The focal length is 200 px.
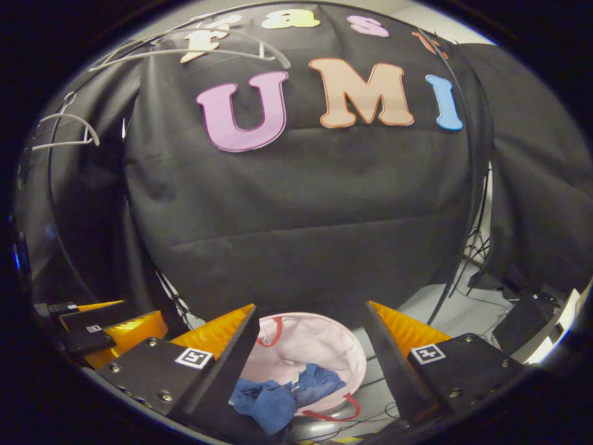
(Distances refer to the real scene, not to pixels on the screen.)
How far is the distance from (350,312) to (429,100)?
1084 millimetres

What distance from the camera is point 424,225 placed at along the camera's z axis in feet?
2.17

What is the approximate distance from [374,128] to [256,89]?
397 millimetres

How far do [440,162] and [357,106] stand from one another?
403 millimetres

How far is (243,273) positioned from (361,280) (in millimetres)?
456

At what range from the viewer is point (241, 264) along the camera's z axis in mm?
654

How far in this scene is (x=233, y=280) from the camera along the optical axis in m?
0.67

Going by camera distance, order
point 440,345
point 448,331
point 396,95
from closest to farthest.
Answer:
point 440,345 → point 396,95 → point 448,331

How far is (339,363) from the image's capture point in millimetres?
393

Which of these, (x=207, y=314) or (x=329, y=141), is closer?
(x=329, y=141)

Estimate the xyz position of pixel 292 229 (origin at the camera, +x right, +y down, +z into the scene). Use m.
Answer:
(-0.013, 0.025, 0.621)

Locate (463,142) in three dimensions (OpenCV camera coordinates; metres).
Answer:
(0.693, -0.394, 0.537)

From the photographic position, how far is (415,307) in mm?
963

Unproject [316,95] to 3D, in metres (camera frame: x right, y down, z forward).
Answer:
(0.053, -0.437, 0.480)

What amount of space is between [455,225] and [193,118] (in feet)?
3.82

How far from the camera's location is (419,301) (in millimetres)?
991

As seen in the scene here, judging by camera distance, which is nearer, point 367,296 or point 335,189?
point 335,189

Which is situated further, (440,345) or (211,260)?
(211,260)

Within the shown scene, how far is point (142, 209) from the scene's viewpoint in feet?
1.69

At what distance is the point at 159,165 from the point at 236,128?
285mm

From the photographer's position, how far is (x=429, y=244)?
709 millimetres

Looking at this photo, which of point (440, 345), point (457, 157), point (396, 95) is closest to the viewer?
point (440, 345)

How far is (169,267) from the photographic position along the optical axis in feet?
2.07
